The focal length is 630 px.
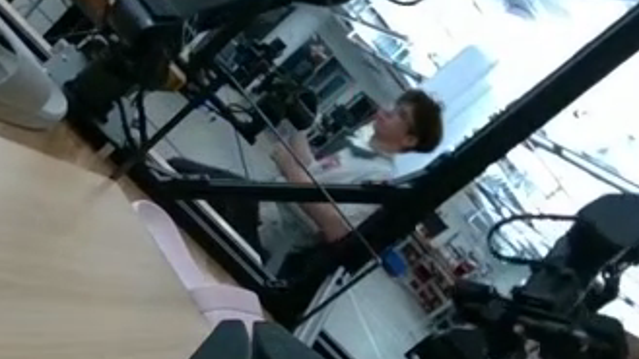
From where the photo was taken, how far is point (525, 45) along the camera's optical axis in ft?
14.295

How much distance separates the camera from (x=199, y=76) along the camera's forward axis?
2.414 ft

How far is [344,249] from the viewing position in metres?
0.806

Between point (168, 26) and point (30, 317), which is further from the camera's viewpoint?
point (168, 26)

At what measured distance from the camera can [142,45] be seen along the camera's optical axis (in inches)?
26.56

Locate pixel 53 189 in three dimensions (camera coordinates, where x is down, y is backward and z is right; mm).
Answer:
(6, -416, -185)

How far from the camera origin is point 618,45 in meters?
0.765

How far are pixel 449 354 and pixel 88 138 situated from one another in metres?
0.576

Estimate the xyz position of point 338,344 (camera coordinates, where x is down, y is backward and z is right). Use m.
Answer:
(0.240, -0.916, 0.026)

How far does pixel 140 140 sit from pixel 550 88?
1.539ft

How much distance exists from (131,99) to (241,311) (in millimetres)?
316

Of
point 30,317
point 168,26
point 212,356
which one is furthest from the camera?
point 168,26

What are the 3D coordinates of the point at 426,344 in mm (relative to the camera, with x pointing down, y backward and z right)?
(239, -930, 150)

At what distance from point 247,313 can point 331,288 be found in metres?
0.248

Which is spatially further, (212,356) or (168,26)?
(168,26)

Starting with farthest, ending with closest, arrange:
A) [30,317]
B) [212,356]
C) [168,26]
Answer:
[168,26] > [30,317] > [212,356]

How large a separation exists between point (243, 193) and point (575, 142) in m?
4.188

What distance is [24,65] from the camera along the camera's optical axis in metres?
0.530

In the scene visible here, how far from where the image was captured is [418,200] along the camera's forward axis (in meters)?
0.798

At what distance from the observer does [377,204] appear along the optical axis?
0.803 meters

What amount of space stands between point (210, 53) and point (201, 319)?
14.31 inches

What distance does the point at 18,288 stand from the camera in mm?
299
